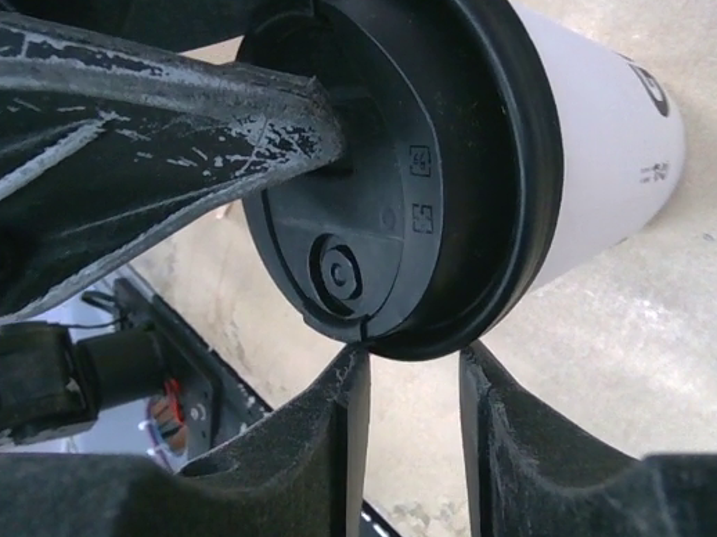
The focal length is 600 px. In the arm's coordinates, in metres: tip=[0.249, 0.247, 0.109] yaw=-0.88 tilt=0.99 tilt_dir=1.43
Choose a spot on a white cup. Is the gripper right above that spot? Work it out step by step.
White cup: pixel (620, 119)
Going straight down, the gripper lands at: (619, 284)
Offset right in the image ≈ 0.028 m
Offset up in the image ≈ 0.056 m
Image right, in the arm's axes = (cos(yaw), sin(yaw)) = (cos(-0.88), sin(-0.88)) = (0.637, -0.771)
Image up, in the arm's axes = (-sin(yaw), cos(yaw)) = (0.771, 0.637)
Move = offset right · image right + offset up · image up = 0.028 · (0.637, -0.771) + 0.056 · (0.771, 0.637) = (0.061, 0.014) m
New position = tip + move = (0.249, 0.247) + (0.061, 0.014) = (0.310, 0.261) m
Length of the move = √(0.061² + 0.014²) = 0.063 m
Lined up (within 0.02 m)? 0.063 ≥ 0.02, so no
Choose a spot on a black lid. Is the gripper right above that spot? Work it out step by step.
Black lid: pixel (404, 235)
Going straight down, the gripper lands at: (619, 284)
Offset right in the image ≈ 0.021 m (measured parallel to the ground, though from here the point appears left of the landing spot)
Offset up in the image ≈ 0.033 m
Image right, in the arm's axes = (cos(yaw), sin(yaw)) = (cos(-0.88), sin(-0.88)) = (0.637, -0.771)
Image up, in the arm's axes = (-sin(yaw), cos(yaw)) = (0.771, 0.637)
Move = offset right · image right + offset up · image up = 0.021 · (0.637, -0.771) + 0.033 · (0.771, 0.637) = (0.039, 0.005) m
New position = tip + move = (0.249, 0.247) + (0.039, 0.005) = (0.288, 0.252) m
Length of the move = √(0.039² + 0.005²) = 0.039 m
Lined up (within 0.02 m)? 0.039 ≥ 0.02, so no
